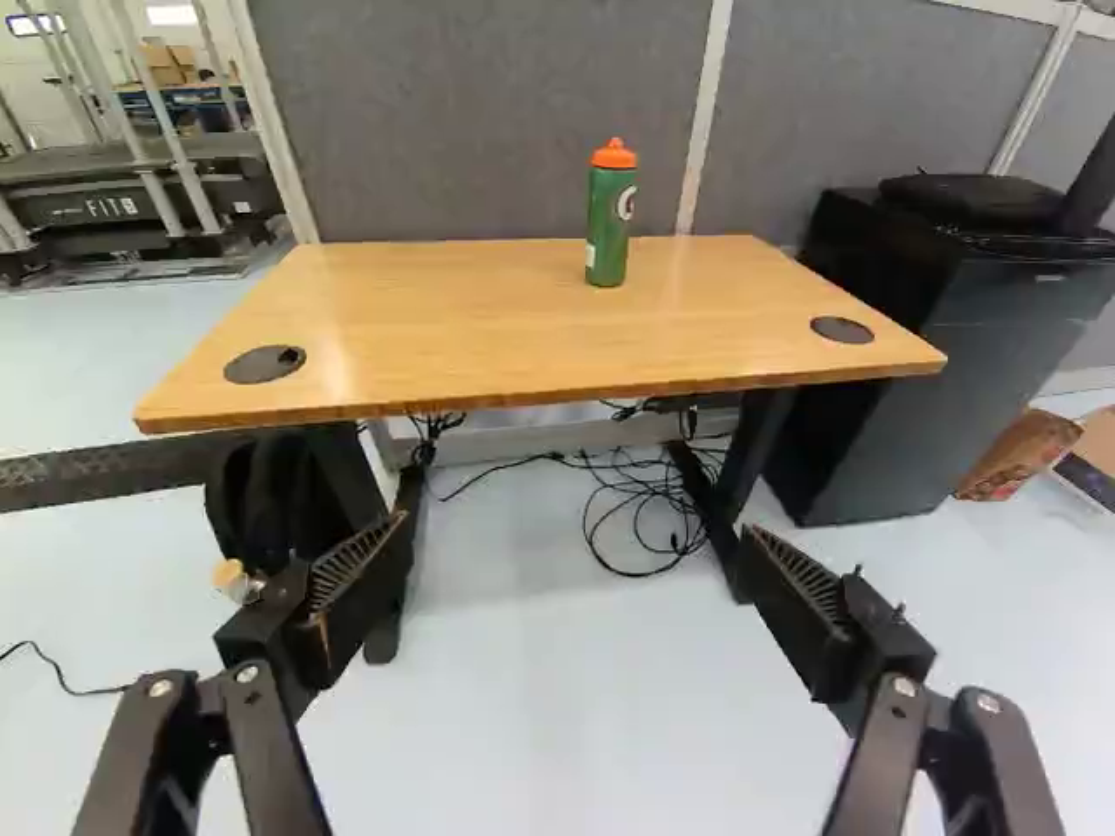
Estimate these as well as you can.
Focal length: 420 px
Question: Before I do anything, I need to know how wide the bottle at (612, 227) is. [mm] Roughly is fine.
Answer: about 69 millimetres

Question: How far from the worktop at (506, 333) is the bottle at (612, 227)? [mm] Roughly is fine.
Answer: about 261 millimetres

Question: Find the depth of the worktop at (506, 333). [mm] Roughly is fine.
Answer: about 591 millimetres

